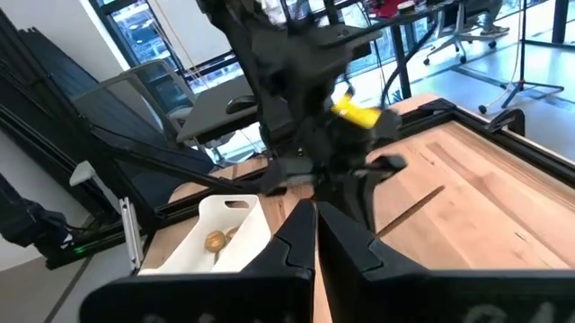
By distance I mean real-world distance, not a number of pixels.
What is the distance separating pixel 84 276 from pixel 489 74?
3641 millimetres

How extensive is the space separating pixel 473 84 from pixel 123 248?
280.4 cm

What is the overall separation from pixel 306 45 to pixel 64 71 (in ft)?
10.19

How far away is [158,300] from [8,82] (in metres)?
3.17

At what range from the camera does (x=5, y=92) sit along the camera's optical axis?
2204 millimetres

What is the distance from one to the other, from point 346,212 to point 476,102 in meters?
2.43

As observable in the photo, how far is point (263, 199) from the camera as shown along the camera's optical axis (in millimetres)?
643

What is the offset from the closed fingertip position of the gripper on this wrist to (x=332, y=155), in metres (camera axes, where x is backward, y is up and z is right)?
(-0.191, 0.024, 0.030)

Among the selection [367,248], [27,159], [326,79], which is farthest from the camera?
[27,159]

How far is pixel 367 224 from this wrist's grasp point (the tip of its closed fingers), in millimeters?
212

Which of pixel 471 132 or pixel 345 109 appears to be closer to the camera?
pixel 345 109

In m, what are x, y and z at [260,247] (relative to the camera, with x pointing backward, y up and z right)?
(-0.497, -0.147, -0.056)

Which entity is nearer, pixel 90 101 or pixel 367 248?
pixel 367 248

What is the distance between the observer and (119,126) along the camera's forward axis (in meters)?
1.86

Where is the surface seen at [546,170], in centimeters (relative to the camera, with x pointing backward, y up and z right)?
(-43.7, -1.3, 38.4)

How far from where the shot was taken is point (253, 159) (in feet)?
2.66

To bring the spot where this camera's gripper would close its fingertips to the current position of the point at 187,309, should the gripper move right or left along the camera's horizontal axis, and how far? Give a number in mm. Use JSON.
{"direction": "left", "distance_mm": 23}

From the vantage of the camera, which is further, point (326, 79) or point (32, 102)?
point (32, 102)

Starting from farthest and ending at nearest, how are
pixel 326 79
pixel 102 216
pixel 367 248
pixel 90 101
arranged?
pixel 102 216 > pixel 90 101 > pixel 326 79 > pixel 367 248

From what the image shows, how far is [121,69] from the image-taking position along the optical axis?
2.96 metres

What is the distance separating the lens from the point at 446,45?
3161mm

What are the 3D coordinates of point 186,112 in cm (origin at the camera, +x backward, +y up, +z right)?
(-192.9, 32.4, -70.8)

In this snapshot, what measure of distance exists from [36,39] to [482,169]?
3.43 m

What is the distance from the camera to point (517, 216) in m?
0.39

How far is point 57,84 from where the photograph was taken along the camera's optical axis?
1.731ft

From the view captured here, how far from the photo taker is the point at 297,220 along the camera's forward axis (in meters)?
0.09

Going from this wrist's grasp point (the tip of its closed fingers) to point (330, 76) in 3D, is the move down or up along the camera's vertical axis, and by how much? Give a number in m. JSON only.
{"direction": "up", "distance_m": 0.100}
